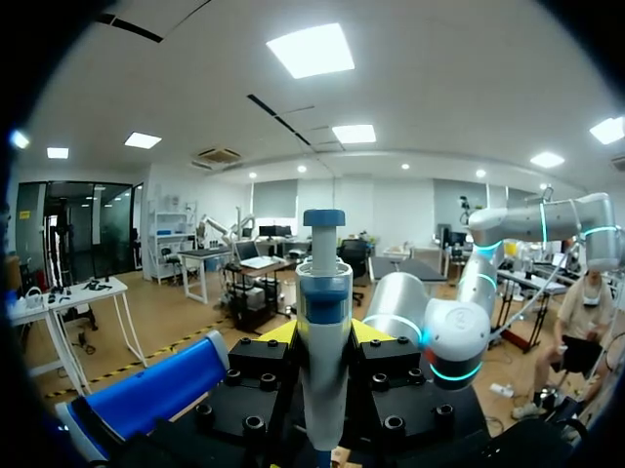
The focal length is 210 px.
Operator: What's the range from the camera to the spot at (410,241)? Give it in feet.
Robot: 16.2ft
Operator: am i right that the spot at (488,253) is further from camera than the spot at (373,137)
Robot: no
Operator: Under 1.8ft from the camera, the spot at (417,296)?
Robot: yes
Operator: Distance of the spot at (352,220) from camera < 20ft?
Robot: yes
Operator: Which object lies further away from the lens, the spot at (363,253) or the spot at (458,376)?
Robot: the spot at (363,253)
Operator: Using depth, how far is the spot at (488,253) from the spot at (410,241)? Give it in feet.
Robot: 16.0ft
